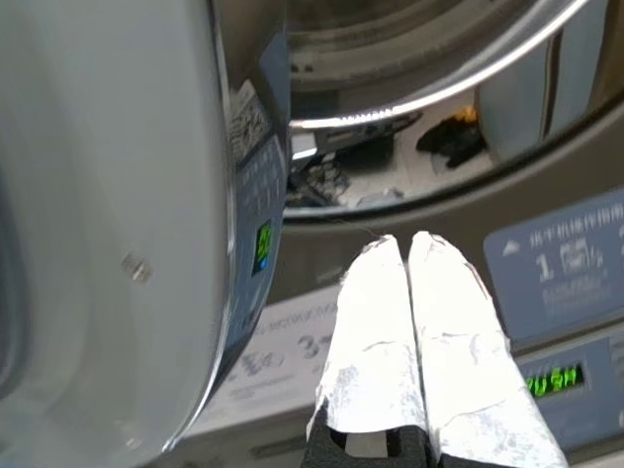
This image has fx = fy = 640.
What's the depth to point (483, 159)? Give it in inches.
Estimated at 15.5 inches.
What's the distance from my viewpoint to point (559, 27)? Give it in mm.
It's 352 millimeters away.
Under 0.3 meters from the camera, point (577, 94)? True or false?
false
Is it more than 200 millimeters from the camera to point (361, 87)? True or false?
true
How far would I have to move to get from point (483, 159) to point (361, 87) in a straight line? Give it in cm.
8.8 centimeters or so.
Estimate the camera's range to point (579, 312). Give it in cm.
Roughly 44.4 centimeters.
